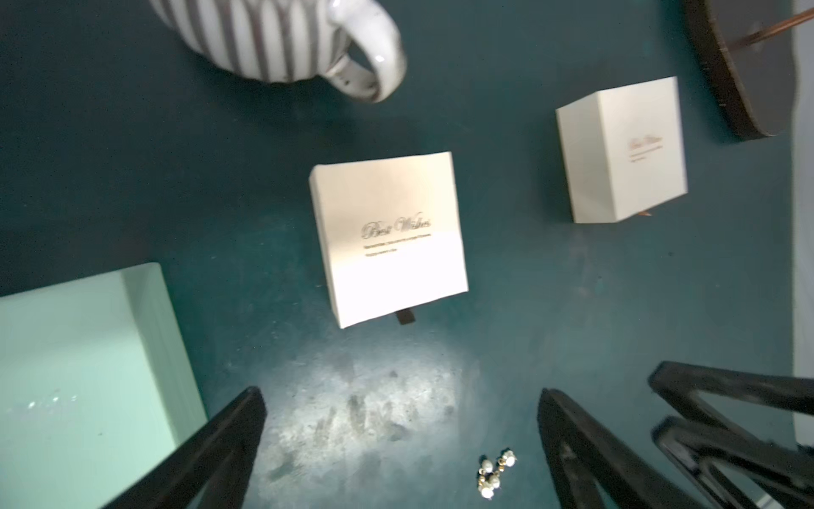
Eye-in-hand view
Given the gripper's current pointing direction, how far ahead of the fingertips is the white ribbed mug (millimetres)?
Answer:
73
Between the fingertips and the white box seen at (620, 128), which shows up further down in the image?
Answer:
the fingertips
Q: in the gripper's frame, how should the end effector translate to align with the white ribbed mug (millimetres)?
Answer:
50 to the left and 106 up
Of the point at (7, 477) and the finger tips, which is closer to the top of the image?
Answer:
the finger tips
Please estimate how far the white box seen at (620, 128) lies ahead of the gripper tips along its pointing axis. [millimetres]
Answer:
161
